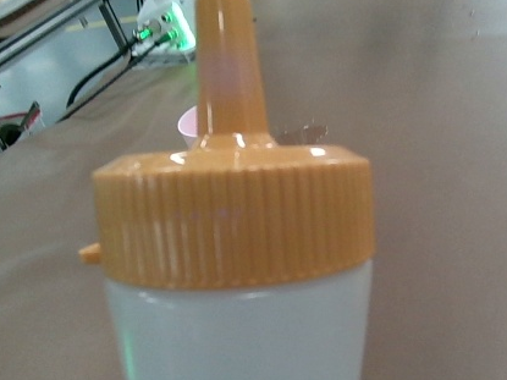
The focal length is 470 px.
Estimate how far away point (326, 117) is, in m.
0.657
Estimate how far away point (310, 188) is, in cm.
7.9
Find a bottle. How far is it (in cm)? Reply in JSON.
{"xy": [237, 238], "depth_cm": 7.6}
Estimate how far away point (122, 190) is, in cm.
7.7
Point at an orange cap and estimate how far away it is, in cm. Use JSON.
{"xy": [237, 211], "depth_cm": 7.5}
